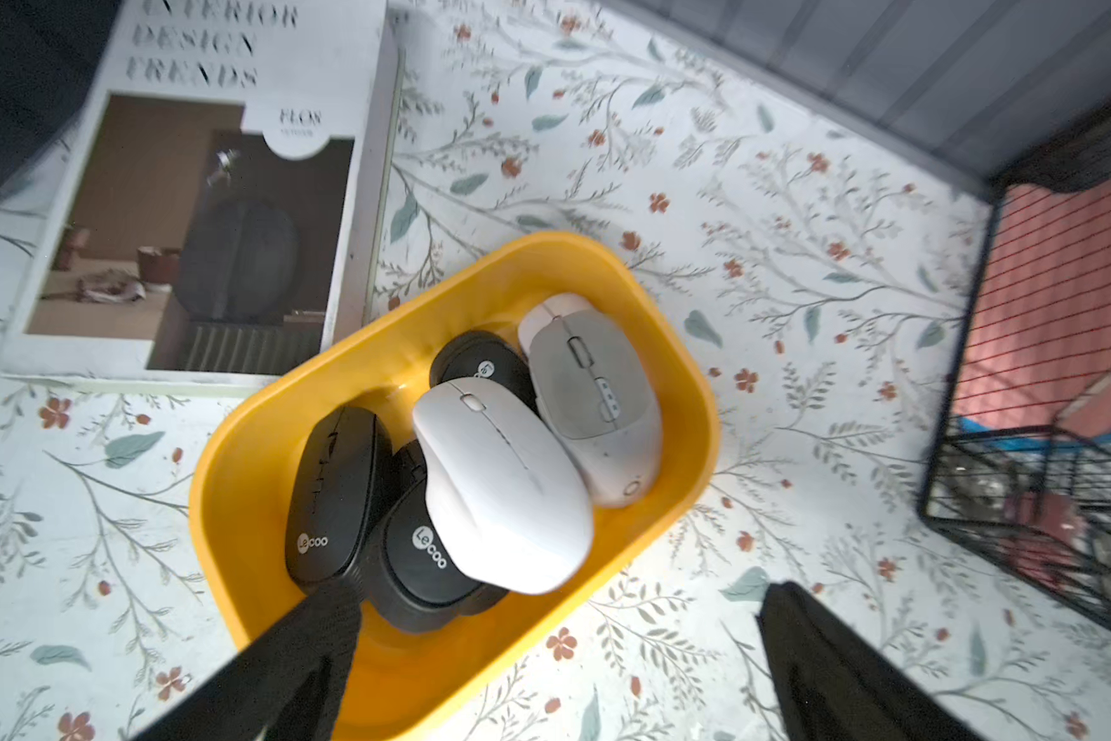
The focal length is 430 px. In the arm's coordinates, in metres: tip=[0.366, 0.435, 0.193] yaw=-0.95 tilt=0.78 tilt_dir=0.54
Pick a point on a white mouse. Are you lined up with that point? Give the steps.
White mouse: pixel (508, 506)
Going straight down, the gripper lands at: (550, 558)
Gap right in the picture ≈ -0.018 m
Gap up in the picture ≈ 0.020 m
Picture right, in the arm's axes = (cos(yaw), sin(yaw)) = (cos(-0.95), sin(-0.95)) = (0.582, -0.813)
Picture up, in the arm's axes = (-sin(yaw), cos(yaw)) = (0.813, 0.582)
Move = gap right × picture right + gap up × picture up = -0.018 × (0.582, -0.813) + 0.020 × (0.813, 0.582) = (0.006, 0.026) m
New position = tip + move = (0.366, 0.435) + (0.006, 0.026) = (0.372, 0.461) m
Distance to move = √(0.006² + 0.026²) = 0.027 m
Lined up (within 0.02 m)? 0.027 ≥ 0.02, so no
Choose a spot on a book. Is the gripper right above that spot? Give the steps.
Book: pixel (199, 276)
Going straight down, the gripper lands at: (550, 558)
Gap right in the picture ≈ -0.204 m
Gap up in the picture ≈ 0.137 m
Picture right, in the arm's axes = (cos(yaw), sin(yaw)) = (cos(-0.95), sin(-0.95)) = (0.582, -0.813)
Picture up, in the arm's axes = (-sin(yaw), cos(yaw)) = (0.813, 0.582)
Move = gap right × picture right + gap up × picture up = -0.204 × (0.582, -0.813) + 0.137 × (0.813, 0.582) = (-0.007, 0.246) m
New position = tip + move = (0.366, 0.435) + (-0.007, 0.246) = (0.359, 0.681) m
Distance to move = √((-0.007)² + 0.246²) = 0.246 m
Lined up (within 0.02 m)? 0.246 ≥ 0.02, so no
